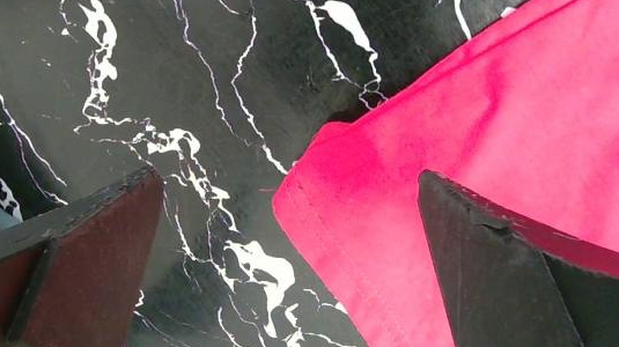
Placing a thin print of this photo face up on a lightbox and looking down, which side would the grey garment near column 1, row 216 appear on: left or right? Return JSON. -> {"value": "left"}
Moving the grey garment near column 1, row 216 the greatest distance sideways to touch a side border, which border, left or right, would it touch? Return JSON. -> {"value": "right"}
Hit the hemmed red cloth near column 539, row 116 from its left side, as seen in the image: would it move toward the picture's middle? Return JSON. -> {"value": "no"}
